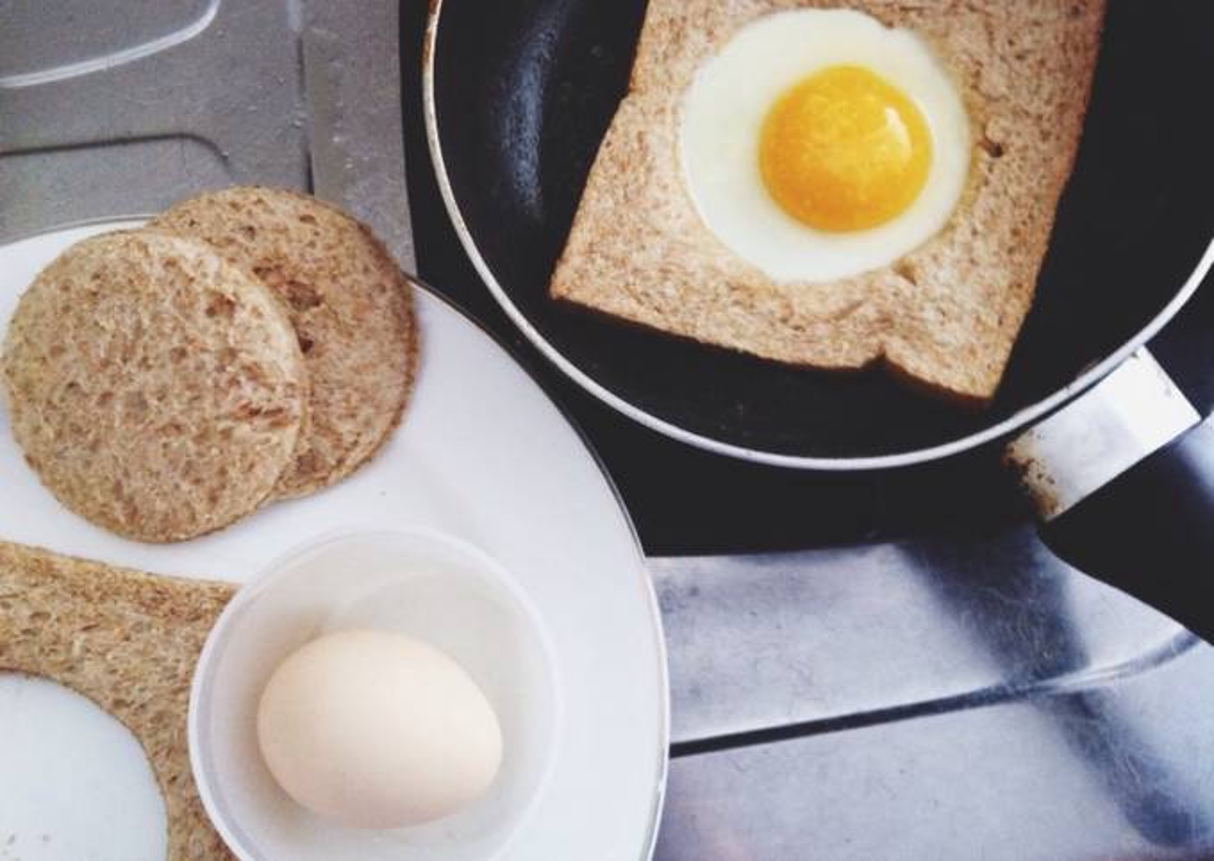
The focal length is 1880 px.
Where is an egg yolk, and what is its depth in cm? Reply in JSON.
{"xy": [845, 150], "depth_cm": 43.7}
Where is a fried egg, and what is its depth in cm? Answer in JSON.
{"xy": [825, 145], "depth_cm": 43.7}
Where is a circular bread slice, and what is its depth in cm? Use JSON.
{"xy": [324, 315], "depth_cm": 43.1}
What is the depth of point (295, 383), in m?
0.418
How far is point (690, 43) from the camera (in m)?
0.456
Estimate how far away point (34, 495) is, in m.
0.433
